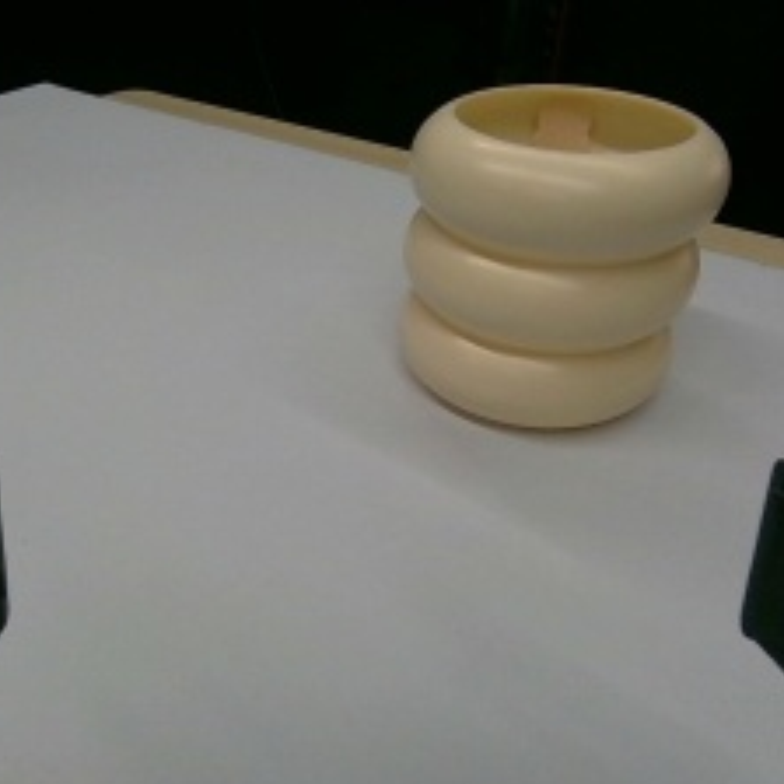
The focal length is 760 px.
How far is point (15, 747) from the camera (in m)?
0.18
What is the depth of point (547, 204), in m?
0.23
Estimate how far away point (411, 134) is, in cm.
147.8
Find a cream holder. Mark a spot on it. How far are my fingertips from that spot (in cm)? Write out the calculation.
Where the fingertips would meet: at (356, 464), depth ~ 11.2 cm
Cream holder: at (568, 176), depth ~ 22.3 cm
Forward = object depth - fingertip depth = 22.3 - 11.2 = 11.1 cm
Right of the fingertips ~ 7.1 cm
Down from the fingertips ~ -7.8 cm
Total distance = sqrt(forward**2 + right**2 + down**2) = sqrt(11.1**2 + 7.1**2 + (-7.8)**2) = 15.3 cm
